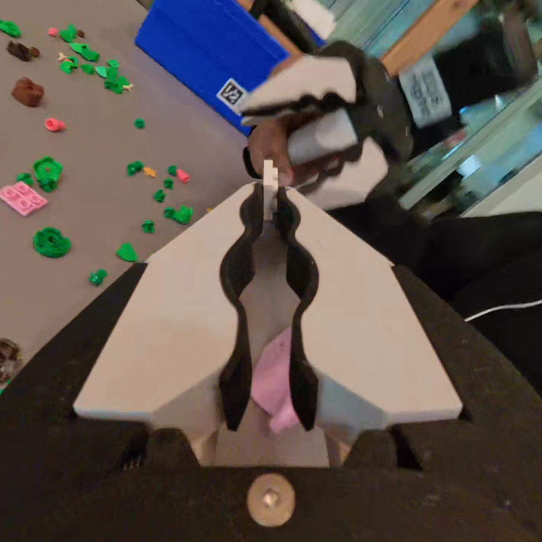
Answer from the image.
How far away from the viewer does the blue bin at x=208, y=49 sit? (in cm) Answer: 45.7cm
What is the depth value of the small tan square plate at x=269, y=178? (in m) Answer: 0.139m
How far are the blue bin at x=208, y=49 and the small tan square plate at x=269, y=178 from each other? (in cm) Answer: 40.2cm
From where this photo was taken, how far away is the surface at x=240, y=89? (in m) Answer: 0.487m
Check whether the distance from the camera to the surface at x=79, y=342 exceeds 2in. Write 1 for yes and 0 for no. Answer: 1
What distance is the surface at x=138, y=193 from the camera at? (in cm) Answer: 27.5cm
